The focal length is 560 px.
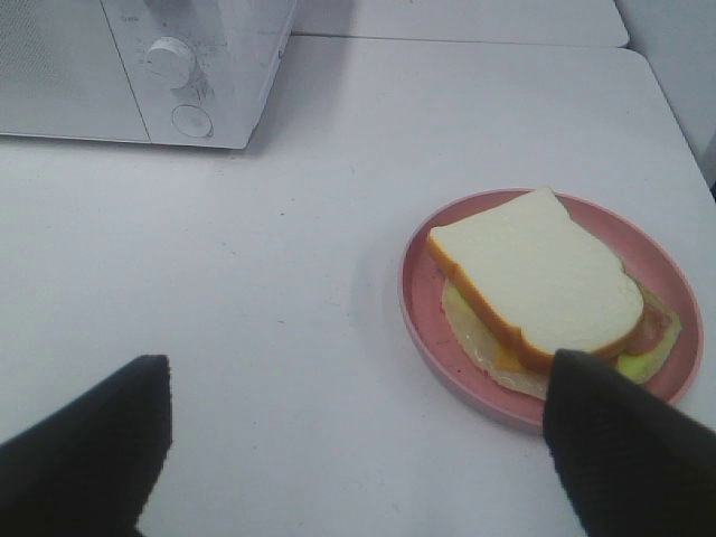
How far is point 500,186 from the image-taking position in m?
0.517

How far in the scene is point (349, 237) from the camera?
1.554 ft

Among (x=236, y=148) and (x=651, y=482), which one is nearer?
(x=651, y=482)

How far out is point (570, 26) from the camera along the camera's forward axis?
71.8cm

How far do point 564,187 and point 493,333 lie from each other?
8.35 inches

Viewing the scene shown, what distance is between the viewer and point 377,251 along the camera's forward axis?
46.3cm

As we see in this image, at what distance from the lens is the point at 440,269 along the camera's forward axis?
1.378 feet

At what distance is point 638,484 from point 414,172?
456mm

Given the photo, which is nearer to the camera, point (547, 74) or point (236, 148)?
point (236, 148)

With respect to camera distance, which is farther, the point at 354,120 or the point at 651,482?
the point at 354,120

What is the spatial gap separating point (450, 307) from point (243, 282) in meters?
0.163

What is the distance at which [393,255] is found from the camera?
460mm

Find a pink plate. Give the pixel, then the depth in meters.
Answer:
[425, 319], 0.406 meters

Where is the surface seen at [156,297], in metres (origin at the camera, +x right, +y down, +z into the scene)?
(-0.156, 0.037, 0.433)

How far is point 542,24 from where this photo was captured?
0.722 m

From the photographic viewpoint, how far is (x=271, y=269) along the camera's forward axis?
0.451 m

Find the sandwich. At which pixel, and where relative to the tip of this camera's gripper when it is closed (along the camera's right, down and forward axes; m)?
[536,281], offset (0.117, -0.010, 0.247)

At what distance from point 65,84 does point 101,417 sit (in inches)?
19.24

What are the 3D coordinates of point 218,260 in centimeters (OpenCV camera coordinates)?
(-11.4, 0.9, 45.7)
